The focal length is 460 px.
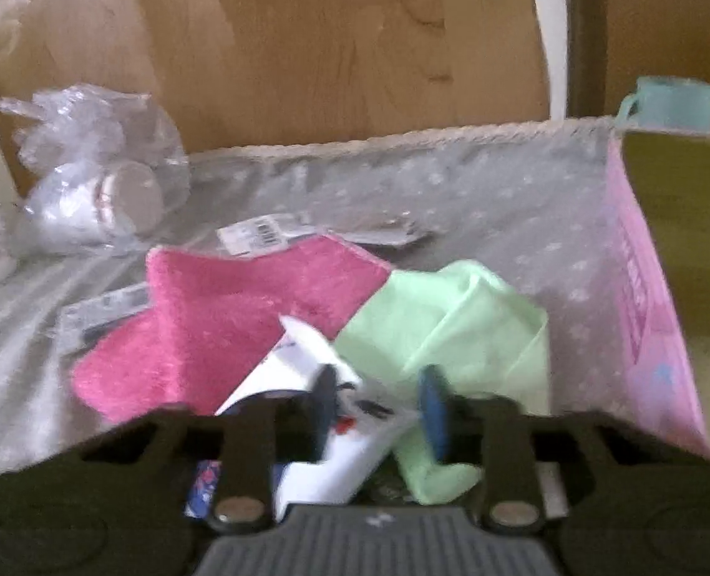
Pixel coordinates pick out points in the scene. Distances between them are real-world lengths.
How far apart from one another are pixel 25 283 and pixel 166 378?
1.178 ft

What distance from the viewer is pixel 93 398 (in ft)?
0.690

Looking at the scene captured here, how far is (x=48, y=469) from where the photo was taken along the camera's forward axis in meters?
0.058

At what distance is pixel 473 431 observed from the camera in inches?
3.33

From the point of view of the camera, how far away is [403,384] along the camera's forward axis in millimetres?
164

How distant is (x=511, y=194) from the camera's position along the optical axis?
388mm

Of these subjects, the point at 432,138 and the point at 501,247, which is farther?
the point at 432,138

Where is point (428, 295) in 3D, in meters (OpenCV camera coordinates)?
(0.033, 0.003, 0.203)

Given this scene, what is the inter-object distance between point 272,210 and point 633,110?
0.362 m

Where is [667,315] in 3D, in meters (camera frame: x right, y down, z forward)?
(0.101, 0.010, 0.126)

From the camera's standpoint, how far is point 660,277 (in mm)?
137

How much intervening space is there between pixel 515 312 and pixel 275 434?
147 mm

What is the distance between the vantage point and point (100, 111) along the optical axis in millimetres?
446

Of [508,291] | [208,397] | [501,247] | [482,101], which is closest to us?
[208,397]

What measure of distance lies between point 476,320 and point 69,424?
0.745 ft

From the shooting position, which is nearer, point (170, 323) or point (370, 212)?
point (170, 323)

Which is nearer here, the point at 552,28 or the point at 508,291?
the point at 508,291

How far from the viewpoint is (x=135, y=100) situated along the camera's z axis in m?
0.452

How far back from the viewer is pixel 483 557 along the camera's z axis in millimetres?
48

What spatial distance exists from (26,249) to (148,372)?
43.8 cm

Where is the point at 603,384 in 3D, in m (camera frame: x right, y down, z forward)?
(0.112, 0.045, 0.187)

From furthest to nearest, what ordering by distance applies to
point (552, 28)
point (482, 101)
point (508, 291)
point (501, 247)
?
point (482, 101), point (552, 28), point (501, 247), point (508, 291)

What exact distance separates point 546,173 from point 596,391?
288mm
